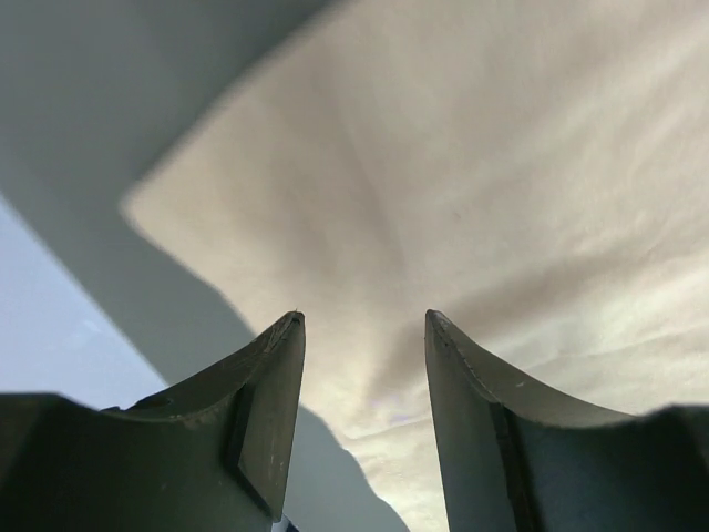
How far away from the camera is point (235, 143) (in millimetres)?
165

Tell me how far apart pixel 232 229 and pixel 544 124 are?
0.424 ft

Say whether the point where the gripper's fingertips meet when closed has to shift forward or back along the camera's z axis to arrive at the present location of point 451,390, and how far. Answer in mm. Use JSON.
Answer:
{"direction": "back", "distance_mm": 49}

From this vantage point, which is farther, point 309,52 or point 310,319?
point 310,319

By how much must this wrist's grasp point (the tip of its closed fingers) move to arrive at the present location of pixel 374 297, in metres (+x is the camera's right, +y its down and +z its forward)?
(0.005, -0.006, 0.038)

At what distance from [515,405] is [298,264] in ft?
0.433

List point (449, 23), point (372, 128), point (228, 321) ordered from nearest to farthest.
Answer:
point (449, 23), point (372, 128), point (228, 321)

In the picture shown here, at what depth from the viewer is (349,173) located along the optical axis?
0.521 ft

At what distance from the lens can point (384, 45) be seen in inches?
5.20

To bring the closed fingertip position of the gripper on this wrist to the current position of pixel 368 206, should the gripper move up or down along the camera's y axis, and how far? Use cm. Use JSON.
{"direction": "up", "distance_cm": 4.2}

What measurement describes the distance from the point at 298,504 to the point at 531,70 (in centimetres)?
31.8

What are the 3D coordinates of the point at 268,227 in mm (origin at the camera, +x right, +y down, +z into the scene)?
(-39, -16, 183)

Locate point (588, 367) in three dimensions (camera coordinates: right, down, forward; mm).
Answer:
(94, 41, 176)

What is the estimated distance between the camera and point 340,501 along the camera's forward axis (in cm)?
29.7

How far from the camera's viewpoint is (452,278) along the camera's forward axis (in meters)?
0.171

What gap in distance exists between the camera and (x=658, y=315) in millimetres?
155

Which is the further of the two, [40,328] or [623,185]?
[40,328]

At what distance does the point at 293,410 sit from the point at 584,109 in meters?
0.123

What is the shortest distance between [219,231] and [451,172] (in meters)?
0.105

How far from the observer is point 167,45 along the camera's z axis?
0.498 feet

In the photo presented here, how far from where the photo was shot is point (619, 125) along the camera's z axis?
126 mm

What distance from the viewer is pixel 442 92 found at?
135 millimetres

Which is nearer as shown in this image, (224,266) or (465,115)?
(465,115)

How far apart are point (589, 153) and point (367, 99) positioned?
7.2 cm

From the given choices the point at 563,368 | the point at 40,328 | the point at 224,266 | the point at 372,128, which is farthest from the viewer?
the point at 40,328

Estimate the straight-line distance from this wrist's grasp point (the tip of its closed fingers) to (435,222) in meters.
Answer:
0.046

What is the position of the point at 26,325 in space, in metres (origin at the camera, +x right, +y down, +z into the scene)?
(-0.221, 0.039, 0.283)
